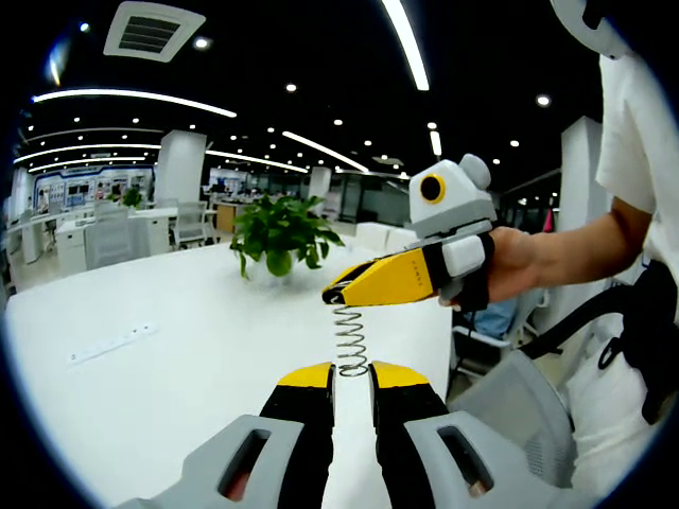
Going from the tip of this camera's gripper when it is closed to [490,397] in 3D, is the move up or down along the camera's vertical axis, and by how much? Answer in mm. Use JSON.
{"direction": "down", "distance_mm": 144}

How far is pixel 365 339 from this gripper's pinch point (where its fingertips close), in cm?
41.1

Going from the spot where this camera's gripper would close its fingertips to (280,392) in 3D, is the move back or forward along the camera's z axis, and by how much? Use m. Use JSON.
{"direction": "back", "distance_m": 0.042}

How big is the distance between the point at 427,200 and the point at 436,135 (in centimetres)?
439.9

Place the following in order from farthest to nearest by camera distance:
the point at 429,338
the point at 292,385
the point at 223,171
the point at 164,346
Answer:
the point at 223,171, the point at 429,338, the point at 164,346, the point at 292,385

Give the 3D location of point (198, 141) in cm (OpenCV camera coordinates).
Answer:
(-365.6, -288.6, 406.7)

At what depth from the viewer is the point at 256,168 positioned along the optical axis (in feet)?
18.100

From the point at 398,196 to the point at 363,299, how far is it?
5.424m

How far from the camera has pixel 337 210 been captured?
555.2 centimetres

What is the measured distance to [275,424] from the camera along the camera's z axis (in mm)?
53

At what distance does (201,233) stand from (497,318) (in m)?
3.199

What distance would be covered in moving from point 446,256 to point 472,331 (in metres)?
1.054

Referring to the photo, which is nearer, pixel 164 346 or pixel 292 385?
pixel 292 385

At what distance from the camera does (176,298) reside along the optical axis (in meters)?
0.504

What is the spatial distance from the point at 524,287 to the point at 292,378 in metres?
0.228

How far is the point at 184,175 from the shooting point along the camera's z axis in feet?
13.078

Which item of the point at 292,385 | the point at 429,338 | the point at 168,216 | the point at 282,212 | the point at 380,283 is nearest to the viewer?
the point at 292,385

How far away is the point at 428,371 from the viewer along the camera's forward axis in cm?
40.5

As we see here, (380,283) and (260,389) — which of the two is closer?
(380,283)

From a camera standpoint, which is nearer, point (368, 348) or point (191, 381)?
point (191, 381)

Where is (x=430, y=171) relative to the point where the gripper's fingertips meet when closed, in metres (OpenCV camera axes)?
(0.073, -0.141, 0.074)

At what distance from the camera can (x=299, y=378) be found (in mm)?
86

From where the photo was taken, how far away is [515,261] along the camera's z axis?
168 millimetres

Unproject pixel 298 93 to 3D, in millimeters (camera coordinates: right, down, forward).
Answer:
(-810, -2716, 2904)

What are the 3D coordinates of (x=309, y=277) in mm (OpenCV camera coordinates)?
(-147, 69, 845)

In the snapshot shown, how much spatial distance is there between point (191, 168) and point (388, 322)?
572.1 cm

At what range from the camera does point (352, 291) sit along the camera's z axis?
0.350 feet
